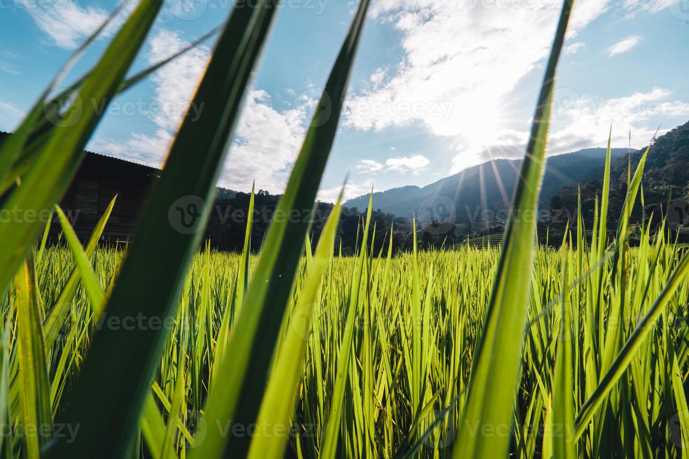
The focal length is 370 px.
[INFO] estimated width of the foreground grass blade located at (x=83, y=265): 1.3 centimeters
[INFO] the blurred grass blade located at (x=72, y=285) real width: 1.4 centimeters
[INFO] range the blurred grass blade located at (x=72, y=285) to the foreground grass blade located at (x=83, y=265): 5.0 centimeters
